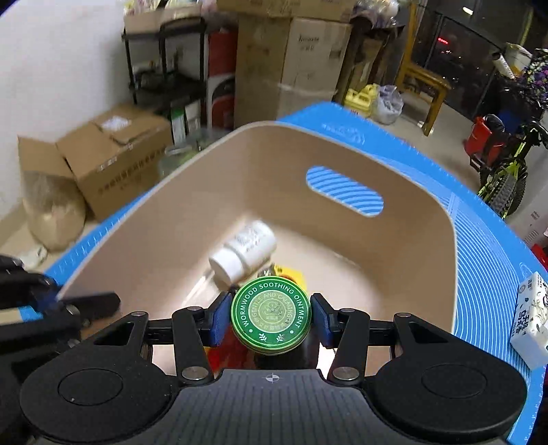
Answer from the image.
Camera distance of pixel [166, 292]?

8.2 inches

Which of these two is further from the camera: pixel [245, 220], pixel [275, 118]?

pixel [275, 118]

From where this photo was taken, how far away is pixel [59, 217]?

25.2 inches

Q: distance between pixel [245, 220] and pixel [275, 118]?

29.2 inches

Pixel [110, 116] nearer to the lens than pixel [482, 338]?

no

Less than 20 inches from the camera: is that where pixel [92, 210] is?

no

